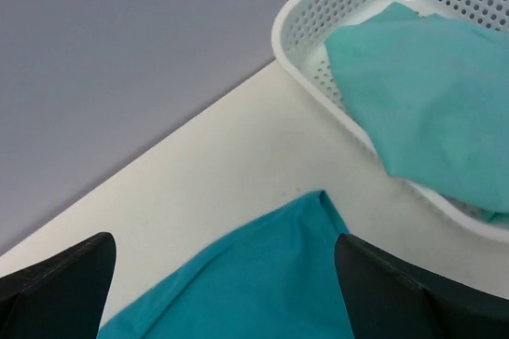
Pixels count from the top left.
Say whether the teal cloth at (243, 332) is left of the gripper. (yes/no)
no
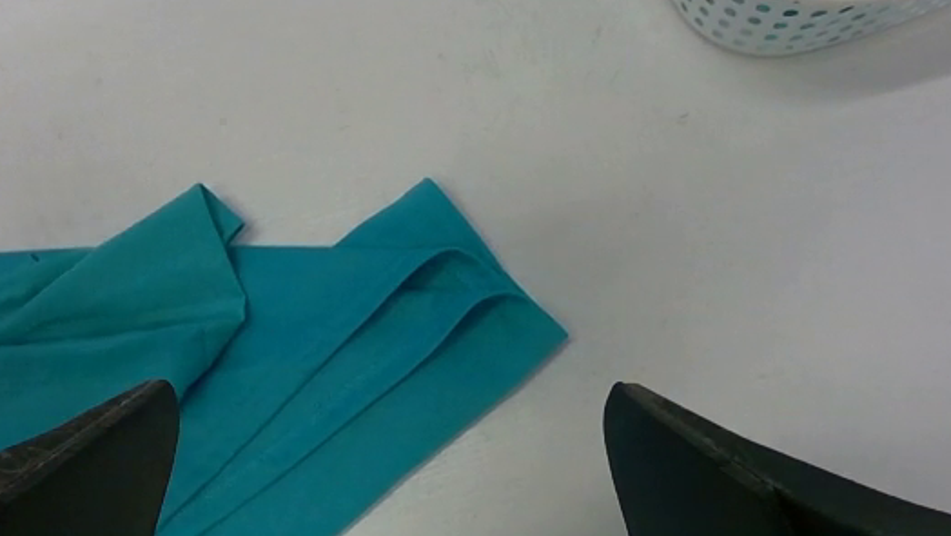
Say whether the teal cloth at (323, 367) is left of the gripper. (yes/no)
yes
